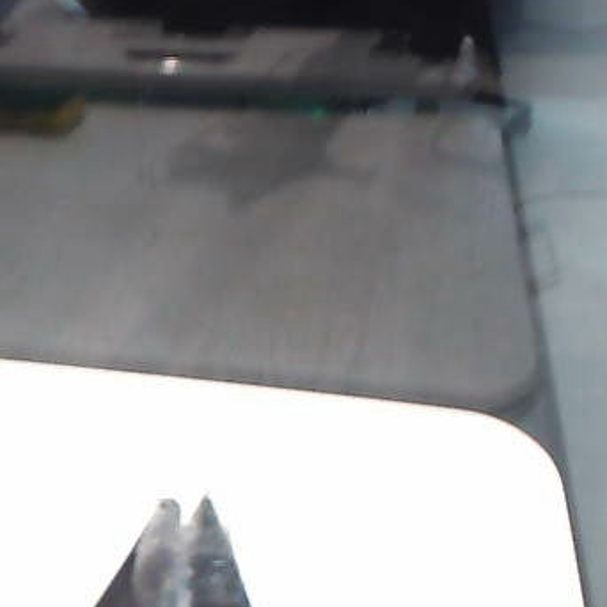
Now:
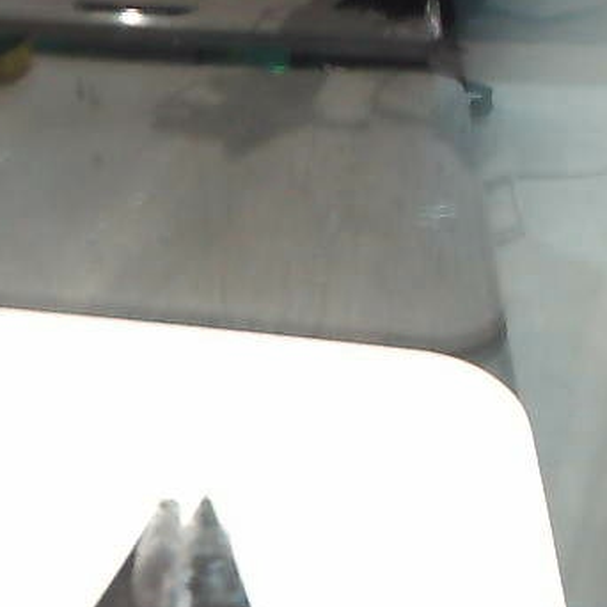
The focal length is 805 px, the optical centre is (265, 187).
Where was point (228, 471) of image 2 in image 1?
[275, 518]
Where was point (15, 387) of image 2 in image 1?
[71, 435]
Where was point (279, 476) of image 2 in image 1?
[325, 523]
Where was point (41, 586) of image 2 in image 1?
out of view
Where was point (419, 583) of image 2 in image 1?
out of view
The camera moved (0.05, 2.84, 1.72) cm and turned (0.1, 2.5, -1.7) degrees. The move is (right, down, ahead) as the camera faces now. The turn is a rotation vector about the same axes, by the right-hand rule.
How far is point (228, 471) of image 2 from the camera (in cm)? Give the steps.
In image 1: (275, 518)
Lens distortion: small
With the camera's turn undone = (275, 518) rotated by (-0.1, -2.5, 1.7) degrees = (230, 519)
Disparity in y = 519 - 471 = 48 px
Pixels from centre = 519 - 187 = 332 px
Depth = (focal length * move down - pixels from centre * move ahead) / disparity = (805 * 2.84 - 332 * 1.72) / 48 = (2286.2 - 571.04) / 48 = 1715.16 / 48 = 35.7 cm
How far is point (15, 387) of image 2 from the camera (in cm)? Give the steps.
In image 1: (71, 435)
Lens distortion: small
With the camera's turn undone = (71, 435) rotated by (-0.1, -2.5, 1.7) degrees = (26, 433)
Disparity in y = 433 - 387 = 46 px
Pixels from centre = 433 - 187 = 246 px
Depth = (focal length * move down - pixels from centre * move ahead) / disparity = (805 * 2.84 - 246 * 1.72) / 46 = (2286.2 - 423.12) / 46 = 1863.08 / 46 = 40.5 cm
